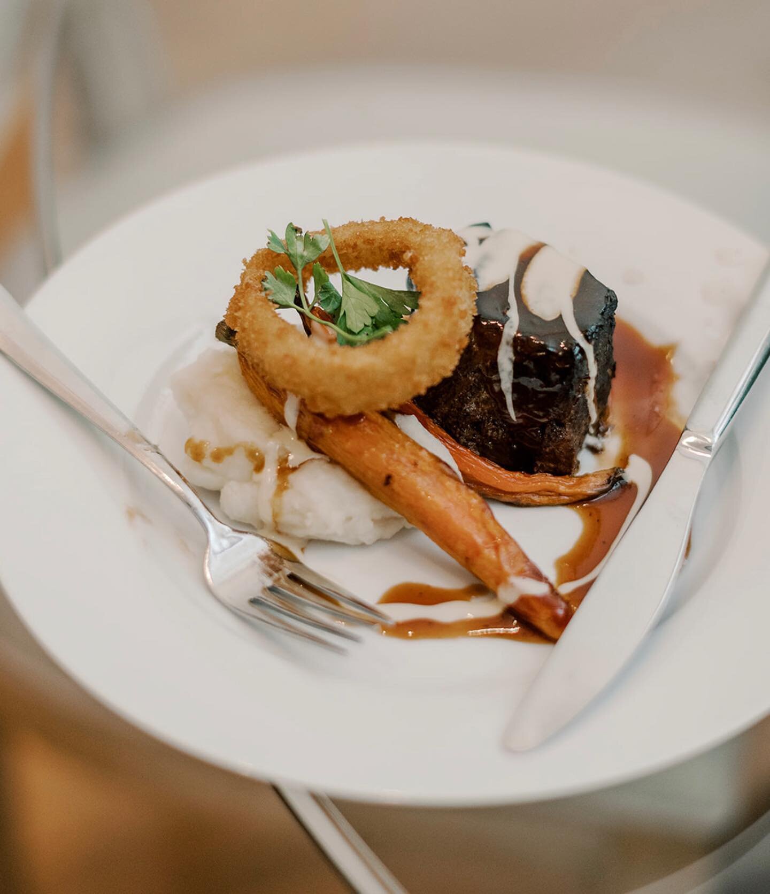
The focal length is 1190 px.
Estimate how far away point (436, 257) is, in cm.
41.6
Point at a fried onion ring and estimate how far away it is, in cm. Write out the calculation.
Location: (375, 358)
Edge pixels: (250, 360), (475, 283)
Span in the image = √((475 − 250)² + (360 − 283)²) = 238 px
True span ≈ 8.0 cm
Depth = focal length × true span / span in the image = 1190 × 8.0 / 238 = 40.0 cm
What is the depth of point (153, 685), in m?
0.33
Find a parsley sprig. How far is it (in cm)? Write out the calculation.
Location: (344, 306)
Edge pixels: (267, 245), (395, 327)
Span in the image = √((395 − 267)² + (327 − 245)²) = 152 px
True span ≈ 5.3 cm
Depth = focal length × true span / span in the image = 1190 × 5.3 / 152 = 41.5 cm
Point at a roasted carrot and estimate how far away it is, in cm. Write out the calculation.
Location: (426, 502)
Edge pixels: (238, 354), (568, 617)
Span in the image = √((568 − 238)² + (617 − 354)²) = 422 px
True span ≈ 14.1 cm
Depth = focal length × true span / span in the image = 1190 × 14.1 / 422 = 39.8 cm
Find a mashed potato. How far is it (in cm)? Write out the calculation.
Location: (268, 462)
Edge pixels: (171, 382), (371, 543)
Span in the image = √((371 − 171)² + (543 − 382)²) = 257 px
True span ≈ 8.9 cm
Depth = focal length × true span / span in the image = 1190 × 8.9 / 257 = 41.2 cm
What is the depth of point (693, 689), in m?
0.33
